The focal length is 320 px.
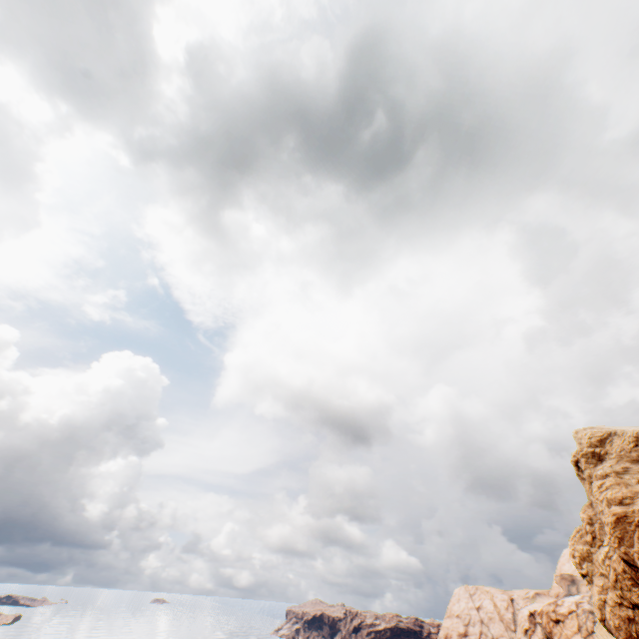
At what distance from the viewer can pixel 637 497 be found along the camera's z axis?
28125 mm

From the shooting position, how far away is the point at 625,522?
25000 mm

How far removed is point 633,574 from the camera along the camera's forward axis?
79.2ft

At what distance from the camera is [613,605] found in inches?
986

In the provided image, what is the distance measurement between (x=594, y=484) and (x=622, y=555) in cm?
913

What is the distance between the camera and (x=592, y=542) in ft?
96.6

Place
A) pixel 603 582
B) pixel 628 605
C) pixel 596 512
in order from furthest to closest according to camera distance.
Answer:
pixel 596 512 > pixel 603 582 > pixel 628 605

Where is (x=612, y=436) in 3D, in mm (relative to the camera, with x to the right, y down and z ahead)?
(33477, 13402, 36500)

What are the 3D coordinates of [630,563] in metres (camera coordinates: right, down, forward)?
(23.53, 18.47, 24.17)

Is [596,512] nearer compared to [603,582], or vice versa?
[603,582]

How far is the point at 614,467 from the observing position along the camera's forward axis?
34.0 meters

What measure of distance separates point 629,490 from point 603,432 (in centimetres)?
1001

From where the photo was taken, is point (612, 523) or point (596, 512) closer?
point (612, 523)

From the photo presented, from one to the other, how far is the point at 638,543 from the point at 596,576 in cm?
698

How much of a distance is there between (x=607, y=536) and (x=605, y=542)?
3.89 m

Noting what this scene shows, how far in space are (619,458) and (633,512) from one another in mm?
12374

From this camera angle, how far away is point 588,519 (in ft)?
101

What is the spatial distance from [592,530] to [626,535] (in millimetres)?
6325

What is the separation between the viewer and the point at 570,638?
75438 mm

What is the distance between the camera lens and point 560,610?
79.7 m

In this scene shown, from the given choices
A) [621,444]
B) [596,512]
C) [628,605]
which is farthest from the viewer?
[621,444]

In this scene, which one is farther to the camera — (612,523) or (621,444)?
(621,444)

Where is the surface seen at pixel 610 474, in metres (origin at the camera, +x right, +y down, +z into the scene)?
(30.91, 16.49, 33.94)
